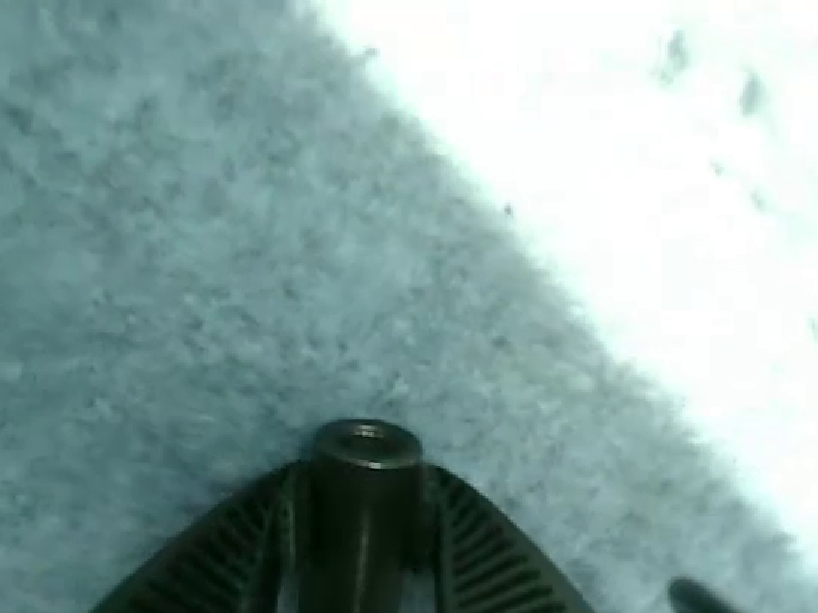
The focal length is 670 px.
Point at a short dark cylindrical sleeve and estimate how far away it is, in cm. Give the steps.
Position in the image: (358, 540)
Edges: (304, 526), (410, 538)
Size in pixels = √((410 - 304)² + (538 - 526)²) = 107 px
Real size ≈ 1.7 cm
Depth = focal length · real size / size in pixels = 670 · 1.7 / 107 = 10.6 cm
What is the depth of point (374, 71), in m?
0.093
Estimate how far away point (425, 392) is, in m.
0.107
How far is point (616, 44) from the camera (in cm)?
9.1
